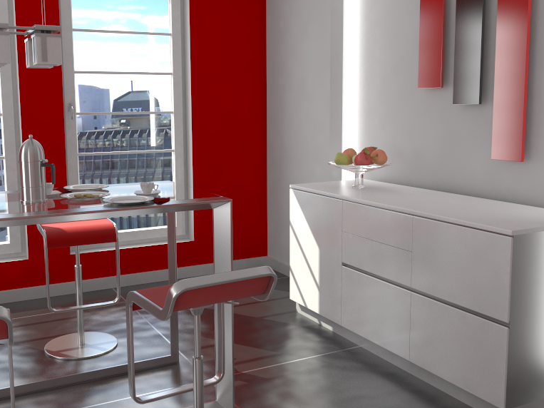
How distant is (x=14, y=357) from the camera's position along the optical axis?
11.7ft

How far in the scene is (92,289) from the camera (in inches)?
190

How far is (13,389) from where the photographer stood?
7.09 feet

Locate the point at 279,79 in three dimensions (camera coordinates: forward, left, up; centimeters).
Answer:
(515, -6, 102)

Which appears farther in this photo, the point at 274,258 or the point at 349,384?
the point at 274,258

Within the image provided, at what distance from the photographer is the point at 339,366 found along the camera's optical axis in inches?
136

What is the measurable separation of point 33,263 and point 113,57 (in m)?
1.67

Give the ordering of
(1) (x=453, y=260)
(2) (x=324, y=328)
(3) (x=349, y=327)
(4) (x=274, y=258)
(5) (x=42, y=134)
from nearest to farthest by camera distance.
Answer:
(1) (x=453, y=260)
(3) (x=349, y=327)
(2) (x=324, y=328)
(5) (x=42, y=134)
(4) (x=274, y=258)

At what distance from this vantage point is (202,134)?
202 inches

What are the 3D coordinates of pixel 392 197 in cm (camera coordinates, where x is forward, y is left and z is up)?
(359, -68, 3)

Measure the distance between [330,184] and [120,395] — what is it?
1903 mm

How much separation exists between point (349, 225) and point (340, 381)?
879 millimetres

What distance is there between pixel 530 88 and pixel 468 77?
1.26 feet

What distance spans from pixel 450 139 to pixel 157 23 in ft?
8.19

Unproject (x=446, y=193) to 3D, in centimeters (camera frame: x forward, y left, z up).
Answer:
(375, -103, 6)

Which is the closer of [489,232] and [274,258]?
[489,232]

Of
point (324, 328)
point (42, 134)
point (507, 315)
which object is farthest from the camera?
point (42, 134)

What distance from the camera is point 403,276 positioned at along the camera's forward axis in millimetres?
3276

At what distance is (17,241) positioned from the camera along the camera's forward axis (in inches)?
183

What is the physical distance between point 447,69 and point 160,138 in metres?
2.35

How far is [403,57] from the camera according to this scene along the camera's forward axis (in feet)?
13.6

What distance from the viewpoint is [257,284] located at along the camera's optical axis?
2.20 metres
